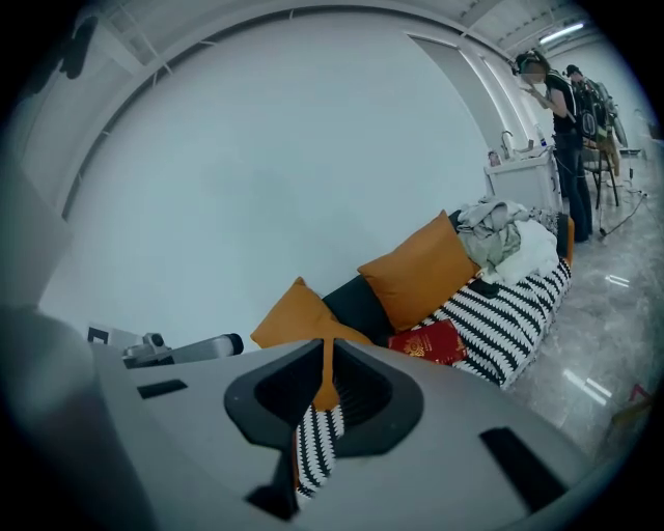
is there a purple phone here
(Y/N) N
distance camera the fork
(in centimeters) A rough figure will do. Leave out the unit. not in frame
